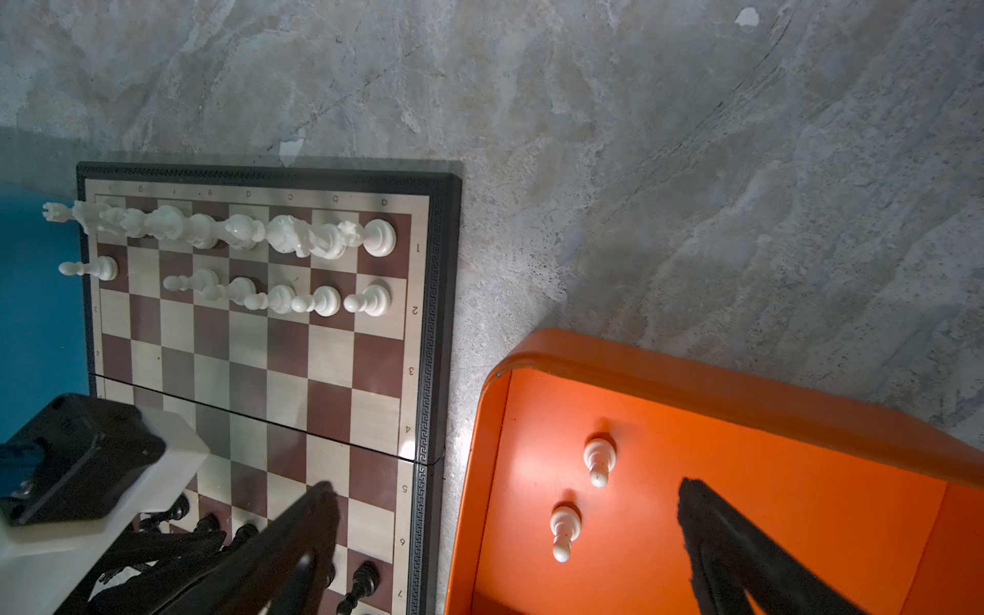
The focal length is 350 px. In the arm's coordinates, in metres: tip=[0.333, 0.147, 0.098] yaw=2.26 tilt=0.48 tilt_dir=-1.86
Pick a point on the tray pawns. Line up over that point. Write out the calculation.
Tray pawns: pixel (599, 458)
Spot straight below the gripper: (549, 394)
Gap right in the image ≈ 0.025 m
Gap up in the image ≈ -0.023 m
Image right, in the arm's axes = (cos(yaw), sin(yaw)) = (cos(2.26), sin(2.26)) = (-0.636, 0.772)
Image up, in the arm's axes = (-sin(yaw), cos(yaw)) = (-0.772, -0.636)
Move = gap right × image right + gap up × image up = 0.025 × (-0.636, 0.772) + (-0.023) × (-0.772, -0.636) = (0.002, 0.034) m
Target = tip + move = (0.333, 0.147) + (0.002, 0.034) = (0.335, 0.181) m
Distance to move = √(0.002² + 0.034²) = 0.034 m
Lined up already (within 0.02 m)? 0.034 ≥ 0.02, so no
